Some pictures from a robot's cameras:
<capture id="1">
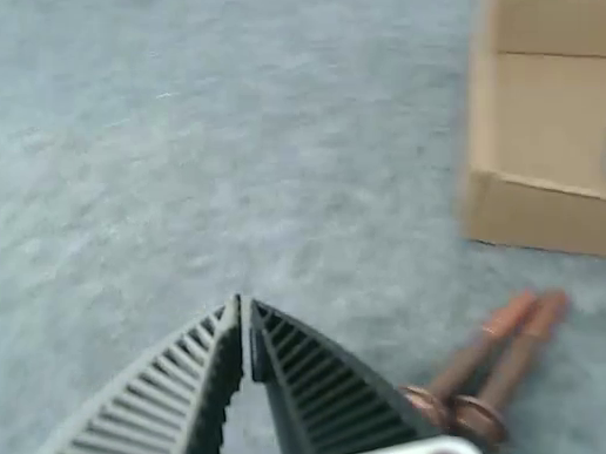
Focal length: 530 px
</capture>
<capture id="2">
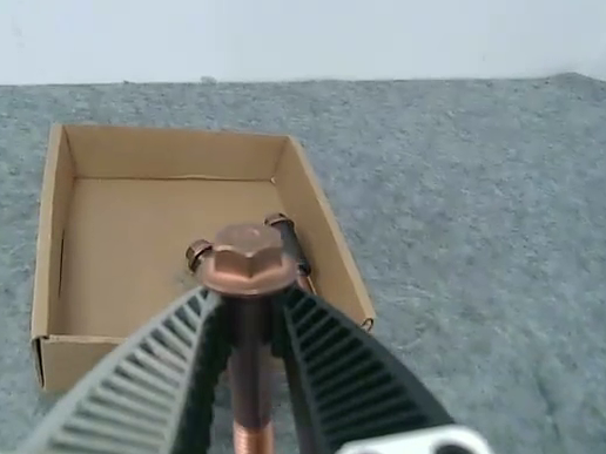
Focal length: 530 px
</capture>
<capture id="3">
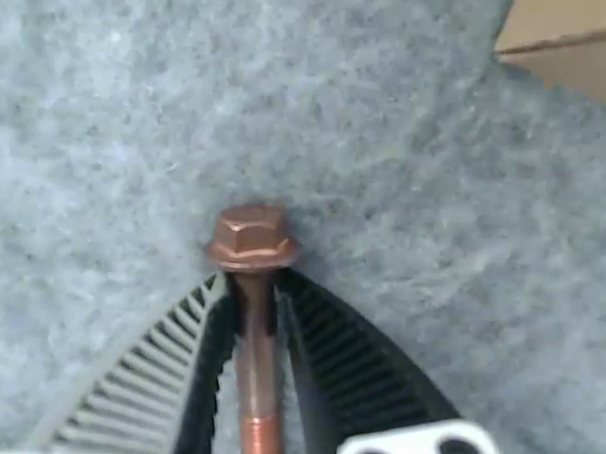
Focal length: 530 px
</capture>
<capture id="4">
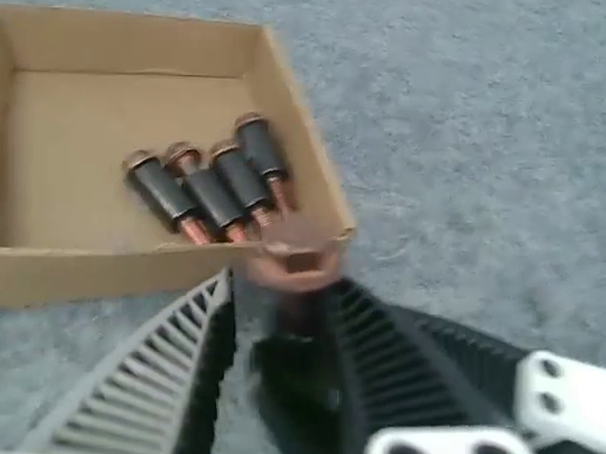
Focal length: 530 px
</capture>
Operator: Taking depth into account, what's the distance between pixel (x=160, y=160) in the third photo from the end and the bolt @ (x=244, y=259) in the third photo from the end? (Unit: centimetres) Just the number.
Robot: 25.5
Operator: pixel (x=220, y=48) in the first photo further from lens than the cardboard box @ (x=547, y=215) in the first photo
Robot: yes
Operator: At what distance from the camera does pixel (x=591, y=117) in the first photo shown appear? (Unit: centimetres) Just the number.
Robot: 28.0
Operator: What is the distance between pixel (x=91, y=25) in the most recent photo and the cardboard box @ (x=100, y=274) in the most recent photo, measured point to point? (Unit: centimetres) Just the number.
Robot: 15.6
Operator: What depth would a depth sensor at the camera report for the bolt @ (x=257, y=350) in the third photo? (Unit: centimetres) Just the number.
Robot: 11.5
